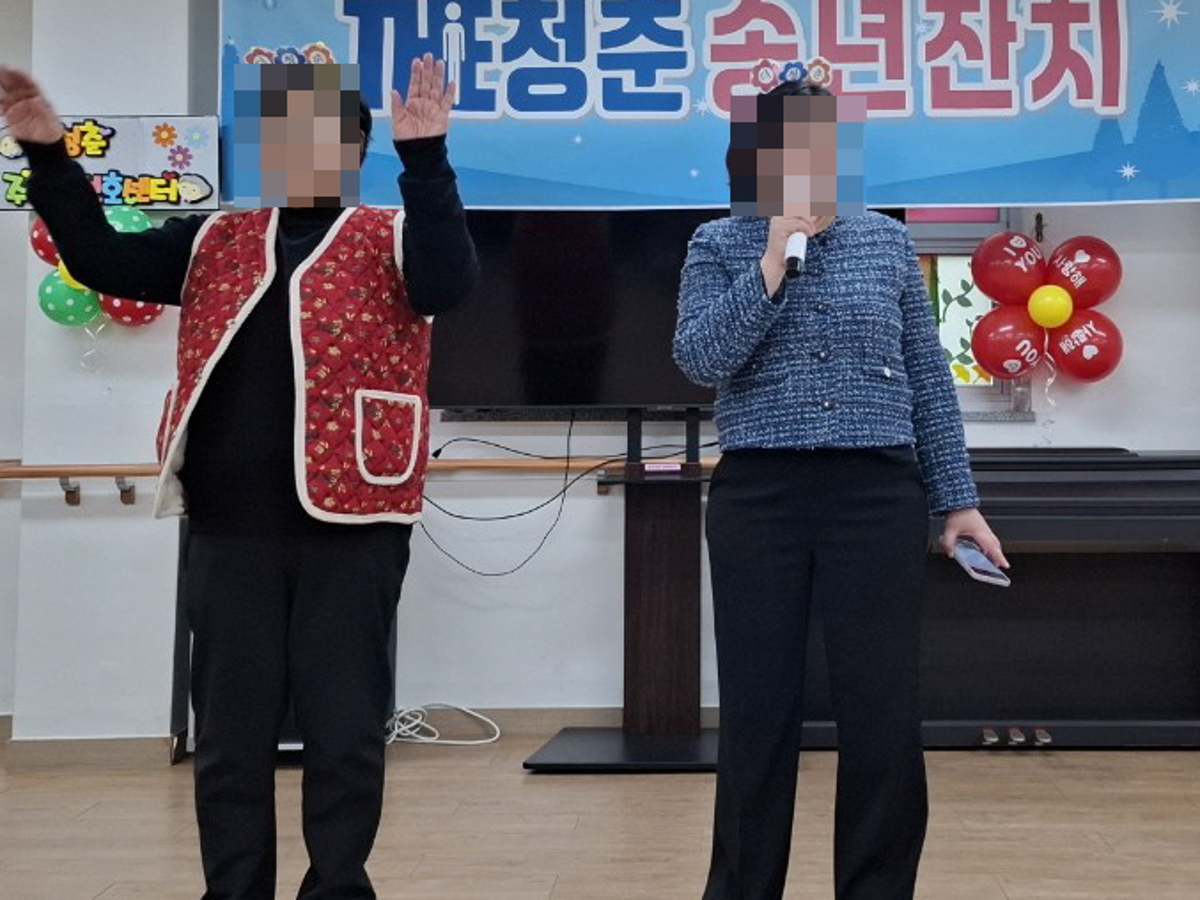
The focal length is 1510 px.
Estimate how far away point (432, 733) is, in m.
4.467
